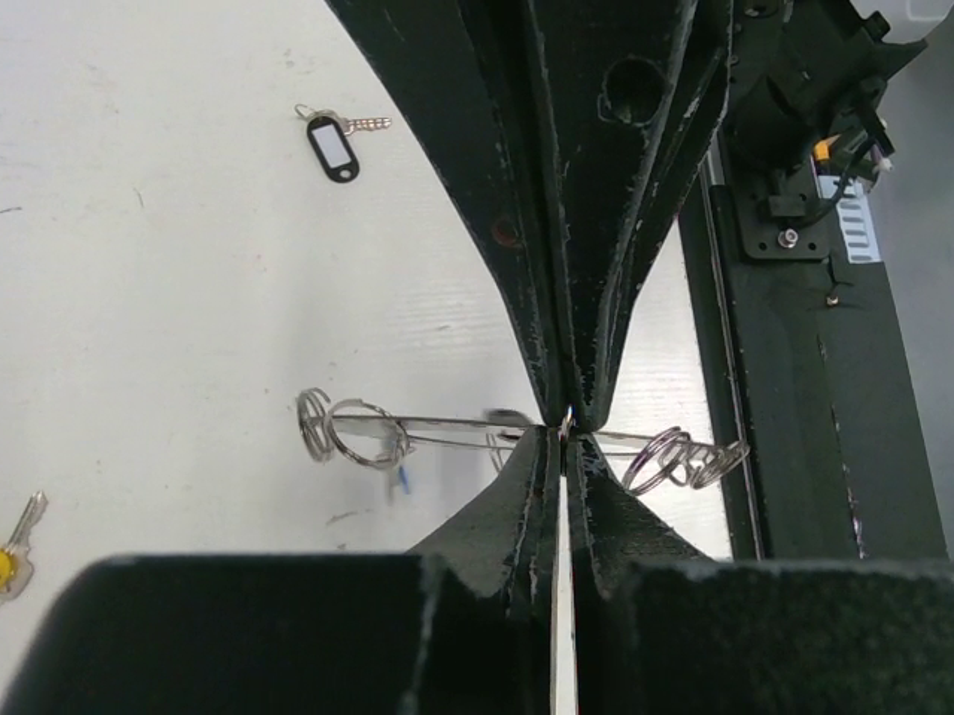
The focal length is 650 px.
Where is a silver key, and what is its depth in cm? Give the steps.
Pixel: (17, 547)
Edges: (10, 599), (30, 497)
Apparent size = √((30 − 10)² + (599 − 497)²) = 104 px
Physical size ≈ 5.1 cm
Distance = focal length × physical size / apparent size = 650 × 5.1 / 104 = 31.9 cm
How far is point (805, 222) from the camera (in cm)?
47.0
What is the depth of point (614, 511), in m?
0.09
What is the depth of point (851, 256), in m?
0.48
